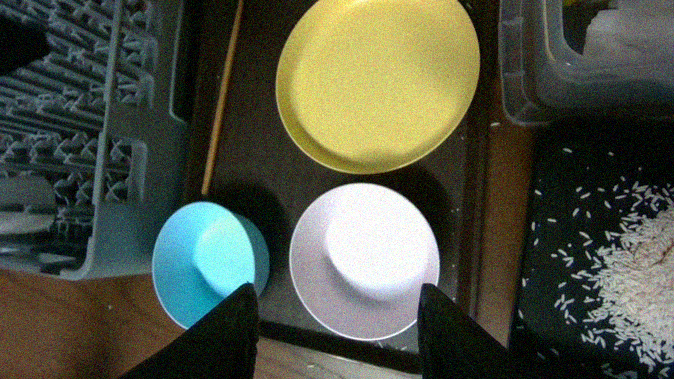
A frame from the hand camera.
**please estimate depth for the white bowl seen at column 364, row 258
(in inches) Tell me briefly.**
Close to 12.0 in.

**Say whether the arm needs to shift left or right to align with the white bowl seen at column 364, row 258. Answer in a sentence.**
It's right for the white bowl seen at column 364, row 258.

